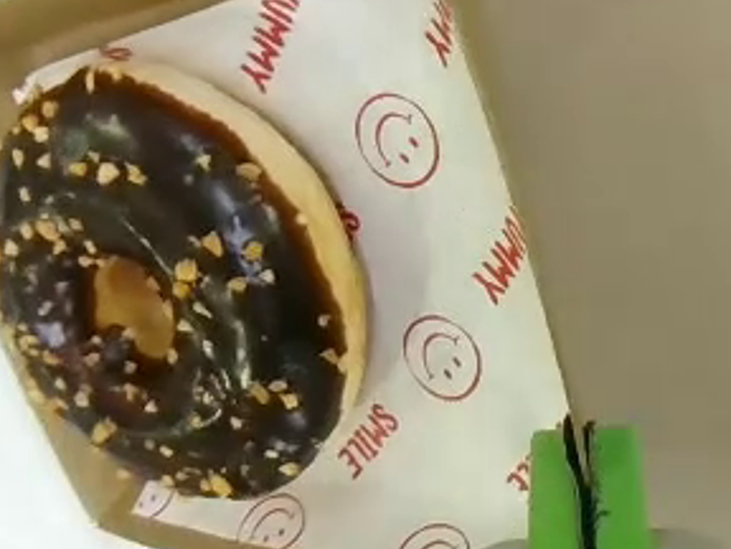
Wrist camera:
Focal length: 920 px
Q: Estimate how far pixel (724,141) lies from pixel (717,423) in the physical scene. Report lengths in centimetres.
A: 12.4cm.
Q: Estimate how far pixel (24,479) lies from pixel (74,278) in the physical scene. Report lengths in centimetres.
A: 25.9cm.
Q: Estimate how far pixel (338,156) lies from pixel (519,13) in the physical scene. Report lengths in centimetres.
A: 15.9cm.
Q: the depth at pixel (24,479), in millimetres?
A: 394mm.
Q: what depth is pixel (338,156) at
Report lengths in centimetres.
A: 15.9cm.
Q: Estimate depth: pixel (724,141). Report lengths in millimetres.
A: 305mm.
